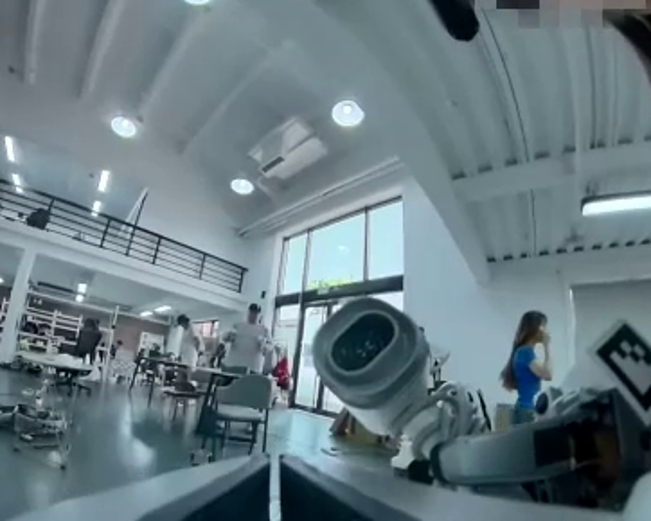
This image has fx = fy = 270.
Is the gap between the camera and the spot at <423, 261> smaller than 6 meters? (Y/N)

Y

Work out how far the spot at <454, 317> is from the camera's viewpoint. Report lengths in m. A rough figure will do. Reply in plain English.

3.7 meters, roughly.

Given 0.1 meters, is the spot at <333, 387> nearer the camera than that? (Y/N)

N

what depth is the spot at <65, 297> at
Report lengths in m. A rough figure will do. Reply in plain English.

Roughly 4.8 meters.

